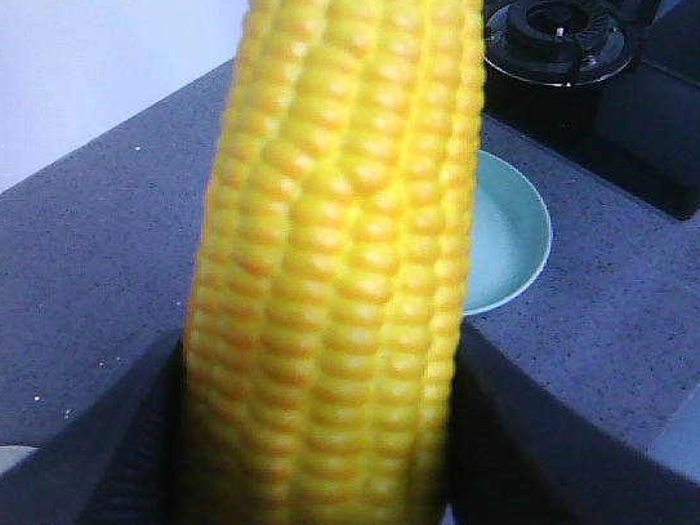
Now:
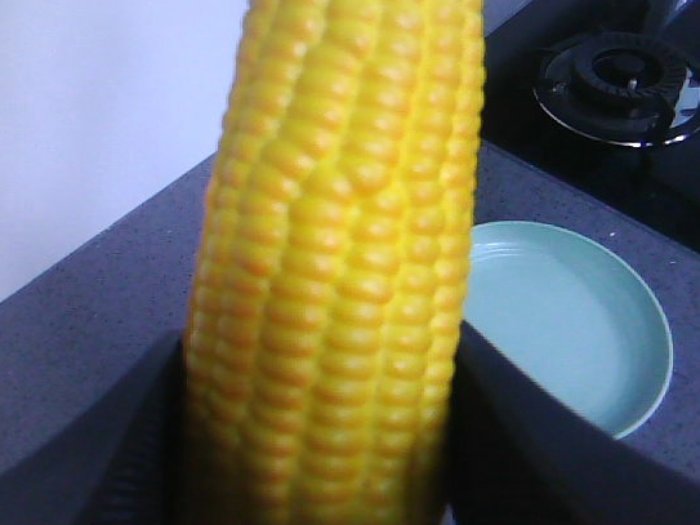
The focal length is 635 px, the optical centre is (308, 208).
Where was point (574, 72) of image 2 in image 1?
[510, 22]
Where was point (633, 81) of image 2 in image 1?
[560, 29]
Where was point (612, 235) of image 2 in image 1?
[523, 158]
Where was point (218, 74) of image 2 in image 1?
[183, 12]
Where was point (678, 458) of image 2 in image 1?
[547, 332]
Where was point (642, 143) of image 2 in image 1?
[562, 84]
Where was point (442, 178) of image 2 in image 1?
moved
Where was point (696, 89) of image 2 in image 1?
[620, 39]
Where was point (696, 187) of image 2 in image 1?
[606, 121]
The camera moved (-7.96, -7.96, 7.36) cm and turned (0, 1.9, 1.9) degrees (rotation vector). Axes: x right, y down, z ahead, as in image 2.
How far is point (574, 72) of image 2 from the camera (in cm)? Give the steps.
Same point in image 1: (510, 22)
Lens distortion: small
Without the rotation = (510, 22) rotated by (0, -1.9, -1.9) degrees = (481, 18)
Shift in x = 481 − 574 = -93 px
Pixels from centre = 481 − 308 = 173 px
Depth = (focal length × move right − pixels from centre × move ahead) ÷ shift = (635 × (-7.96) − 173 × 7.36) ÷ (-93) = (-5054.6 − 1273.28) ÷ (-93) = -6327.88 ÷ (-93) = 68.0 cm
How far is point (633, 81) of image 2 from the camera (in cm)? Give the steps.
Same point in image 1: (560, 29)
Lens distortion: small
Without the rotation = (560, 29) rotated by (0, -1.9, -1.9) degrees = (530, 23)
Shift in x = 530 − 633 = -103 px
Pixels from centre = 530 − 308 = 222 px
Depth = (focal length × move right − pixels from centre × move ahead) ÷ shift = (635 × (-7.96) − 222 × 7.36) ÷ (-103) = (-5054.6 − 1633.92) ÷ (-103) = -6688.52 ÷ (-103) = 64.9 cm
